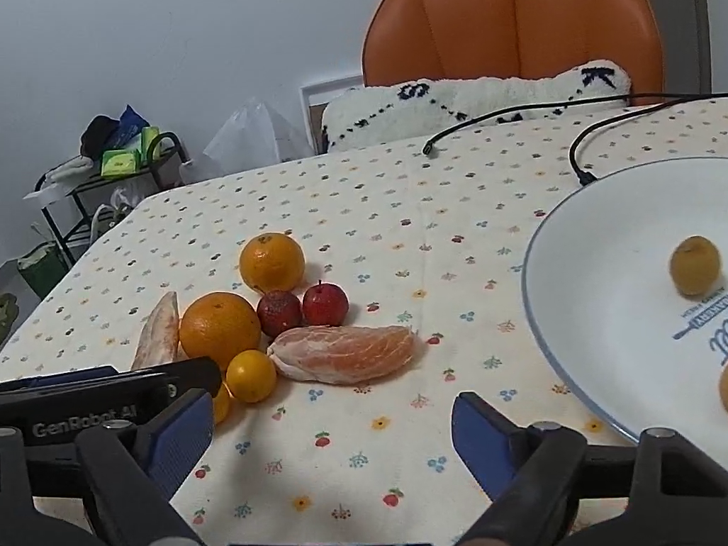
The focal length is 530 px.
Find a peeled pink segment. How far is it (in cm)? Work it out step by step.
Location: (306, 353)
Endpoints: (269, 355), (413, 355)
Apparent size = 413 - 269 = 144 px
Physical size ≈ 6.8 cm
Distance = focal length × physical size / apparent size = 530 × 6.8 / 144 = 25.0 cm
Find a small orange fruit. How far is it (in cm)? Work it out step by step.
Location: (271, 263)
Endpoints: (239, 266), (304, 258)
Apparent size = √((304 - 239)² + (266 - 258)²) = 65 px
Physical size ≈ 3.8 cm
Distance = focal length × physical size / apparent size = 530 × 3.8 / 65 = 31.0 cm
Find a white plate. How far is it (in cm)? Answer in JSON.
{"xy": [644, 353], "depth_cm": 19.2}
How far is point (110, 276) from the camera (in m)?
0.410
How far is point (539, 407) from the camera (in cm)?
19.5
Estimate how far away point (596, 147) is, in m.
0.358
